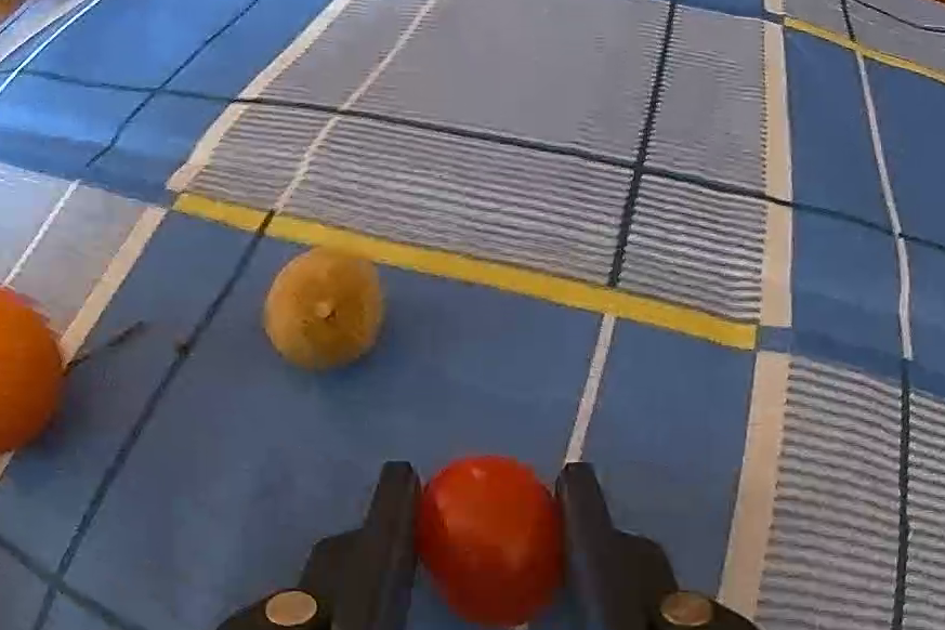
Should the red tomato at x=485, y=519 go down or up in the frame in order to reach the yellowish fruit at x=323, y=303? up
Given that the red tomato at x=485, y=519 won't move, must the yellowish fruit at x=323, y=303 go left or right to reach it? right
Is the yellowish fruit at x=323, y=303 too wide for the robot's fingers, which open to 11 millimetres? True or false? true
